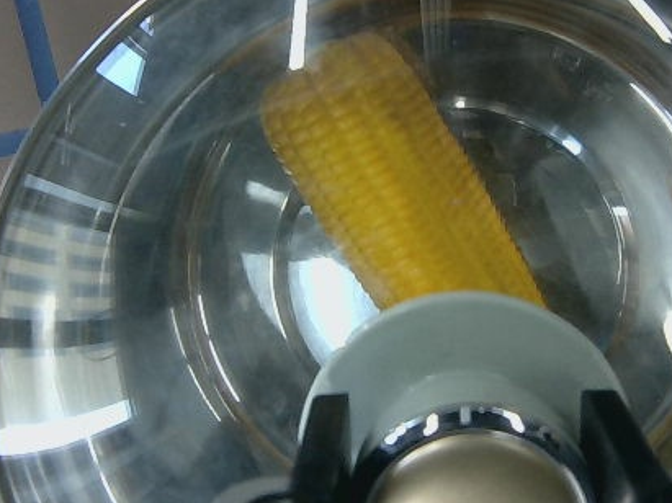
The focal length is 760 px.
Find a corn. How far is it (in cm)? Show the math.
Position in the image: (373, 157)
Endpoints: (331, 238), (465, 156)
Span in the image = √((465 − 331)² + (238 − 156)²) = 157 px
Real span ≈ 5.0 cm
Distance from the camera = focal length × real span ÷ span in the image = 760 × 5.0 ÷ 157 = 24.2 cm
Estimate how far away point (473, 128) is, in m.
0.275
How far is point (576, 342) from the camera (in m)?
0.162
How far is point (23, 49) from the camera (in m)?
0.320
